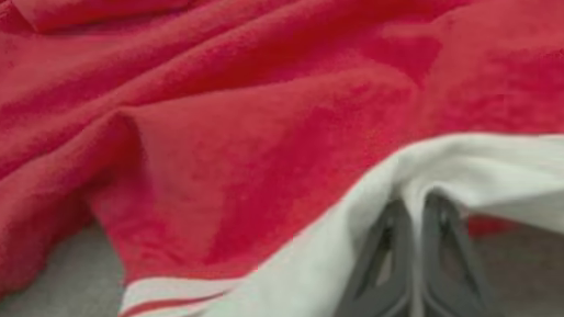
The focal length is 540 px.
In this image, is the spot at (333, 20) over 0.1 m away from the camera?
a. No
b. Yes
b. Yes

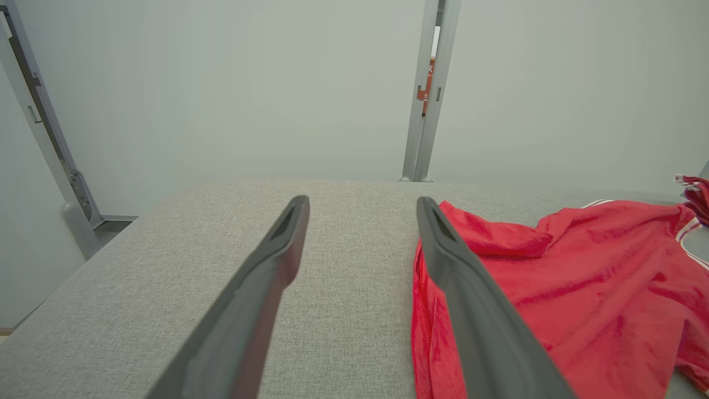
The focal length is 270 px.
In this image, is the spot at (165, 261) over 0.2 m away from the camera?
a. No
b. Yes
b. Yes

